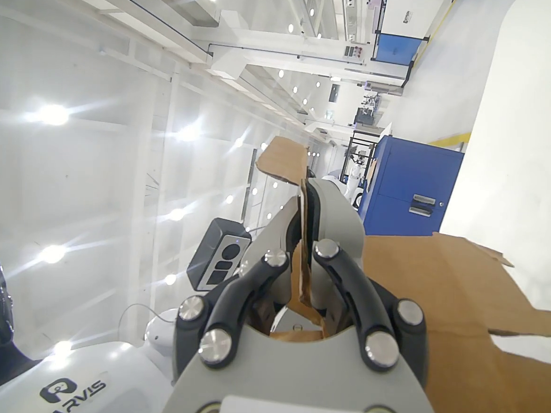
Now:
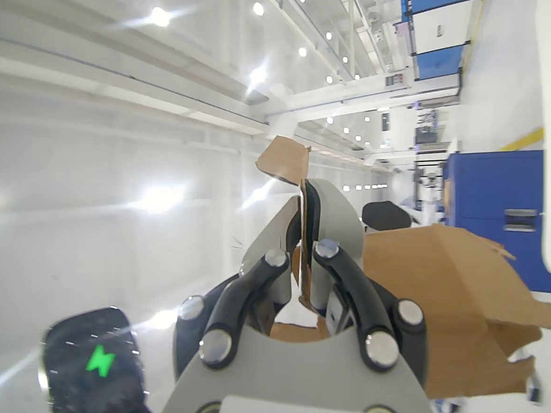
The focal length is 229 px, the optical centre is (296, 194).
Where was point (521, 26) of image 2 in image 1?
[474, 37]
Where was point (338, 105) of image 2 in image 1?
[294, 59]
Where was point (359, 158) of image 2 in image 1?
[301, 122]
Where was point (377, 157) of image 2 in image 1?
[318, 126]
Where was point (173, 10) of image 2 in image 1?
out of view
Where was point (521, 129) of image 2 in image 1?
[441, 132]
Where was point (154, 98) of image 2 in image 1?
out of view
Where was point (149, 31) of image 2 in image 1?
out of view
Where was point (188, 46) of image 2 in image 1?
out of view
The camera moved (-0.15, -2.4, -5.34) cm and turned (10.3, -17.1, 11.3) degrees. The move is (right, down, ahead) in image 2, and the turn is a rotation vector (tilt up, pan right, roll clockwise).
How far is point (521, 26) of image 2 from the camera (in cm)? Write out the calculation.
Match in image 1: (474, 37)
Lens distortion: too large to triangulate
Estimated depth ≈ 222.1 cm
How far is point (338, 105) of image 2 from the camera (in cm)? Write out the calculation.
Match in image 1: (294, 59)
Lens distortion: small
Without the rotation = (294, 59) rotated by (-10.3, 17.1, -11.3) degrees = (340, 103)
Disparity in x = 340 - 338 = 2 px, too small to triangulate
Estimated depth ≈ 514.6 cm
